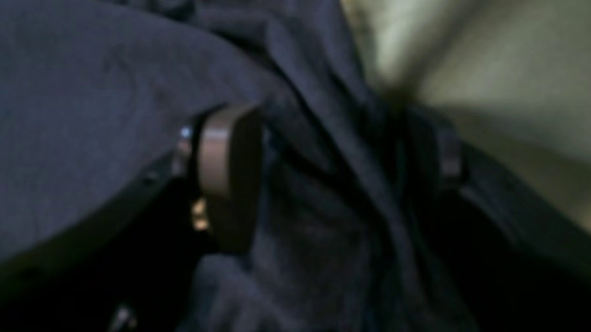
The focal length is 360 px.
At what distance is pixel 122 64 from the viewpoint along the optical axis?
154 mm

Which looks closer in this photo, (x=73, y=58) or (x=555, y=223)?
(x=555, y=223)

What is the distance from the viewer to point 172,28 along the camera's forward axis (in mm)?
144

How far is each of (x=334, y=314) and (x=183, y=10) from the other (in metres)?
0.125

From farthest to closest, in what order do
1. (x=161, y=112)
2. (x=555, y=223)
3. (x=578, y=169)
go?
(x=161, y=112) → (x=578, y=169) → (x=555, y=223)

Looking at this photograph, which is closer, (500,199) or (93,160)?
(500,199)

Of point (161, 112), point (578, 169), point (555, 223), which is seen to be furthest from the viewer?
point (161, 112)

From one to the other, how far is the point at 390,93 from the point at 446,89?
0.019 metres

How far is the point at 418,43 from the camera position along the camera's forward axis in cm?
11.7

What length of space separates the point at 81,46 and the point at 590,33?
194 mm

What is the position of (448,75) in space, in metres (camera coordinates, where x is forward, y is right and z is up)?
(0.115, 0.052, 0.030)

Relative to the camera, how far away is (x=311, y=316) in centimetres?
10.8

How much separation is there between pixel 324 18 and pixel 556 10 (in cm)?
7.3

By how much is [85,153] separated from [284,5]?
0.342 ft

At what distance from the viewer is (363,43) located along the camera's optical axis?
11.9cm

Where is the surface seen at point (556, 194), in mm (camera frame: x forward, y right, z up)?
(102, 79, -9)

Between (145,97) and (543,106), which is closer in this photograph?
(543,106)

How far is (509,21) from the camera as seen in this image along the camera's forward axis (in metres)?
0.107

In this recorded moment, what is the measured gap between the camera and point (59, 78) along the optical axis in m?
0.166

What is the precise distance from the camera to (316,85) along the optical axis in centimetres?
11.4

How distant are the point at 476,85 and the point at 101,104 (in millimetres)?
147

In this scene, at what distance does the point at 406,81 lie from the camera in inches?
4.65

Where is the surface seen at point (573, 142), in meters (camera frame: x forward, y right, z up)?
(0.100, 0.084, 0.007)
